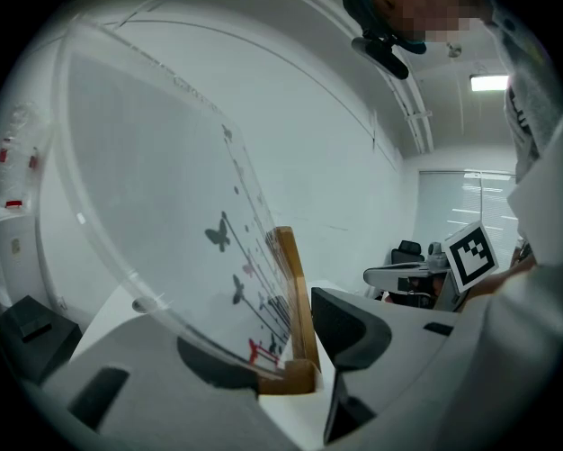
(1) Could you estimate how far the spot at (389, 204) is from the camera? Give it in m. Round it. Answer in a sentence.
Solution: From the viewpoint of this photo, the spot at (389, 204) is 1.6 meters away.
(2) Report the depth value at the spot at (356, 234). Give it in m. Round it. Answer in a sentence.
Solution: The spot at (356, 234) is at a depth of 1.2 meters.
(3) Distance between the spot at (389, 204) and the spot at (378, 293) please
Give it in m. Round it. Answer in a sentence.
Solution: The spot at (389, 204) and the spot at (378, 293) are 1.4 meters apart.
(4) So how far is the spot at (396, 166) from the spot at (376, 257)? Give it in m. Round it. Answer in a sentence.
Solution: The direct distance between the spot at (396, 166) and the spot at (376, 257) works out to 1.5 meters.
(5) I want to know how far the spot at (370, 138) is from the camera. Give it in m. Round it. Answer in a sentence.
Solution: The range from the camera to the spot at (370, 138) is 1.2 meters.
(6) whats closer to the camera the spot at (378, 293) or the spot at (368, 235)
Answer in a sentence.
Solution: Between the spot at (378, 293) and the spot at (368, 235), the one closer to the camera is the spot at (368, 235).
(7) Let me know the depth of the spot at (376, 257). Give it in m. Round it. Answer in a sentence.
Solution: Along the camera's viewing axis, the spot at (376, 257) is 1.5 meters out.
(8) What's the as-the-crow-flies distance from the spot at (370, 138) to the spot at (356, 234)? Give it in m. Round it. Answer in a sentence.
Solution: The real-world distance between the spot at (370, 138) and the spot at (356, 234) is approximately 1.1 meters.
